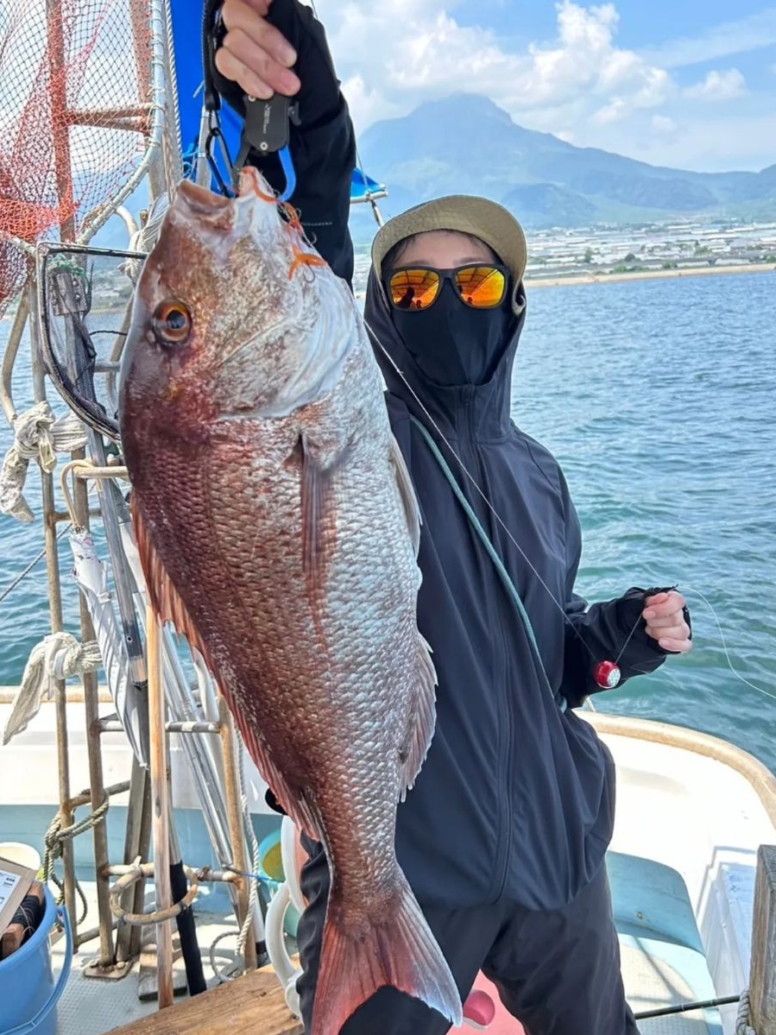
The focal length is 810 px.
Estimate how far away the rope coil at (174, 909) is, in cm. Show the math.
Endpoints: (106, 868), (210, 880)
Physical span ≈ 36.6 cm
Span in pixels = √((210 - 106)² + (880 - 868)²) = 105 px
Distance from the camera = focal length · physical span / span in pixels = 810 · 36.6 / 105 = 282.3 cm
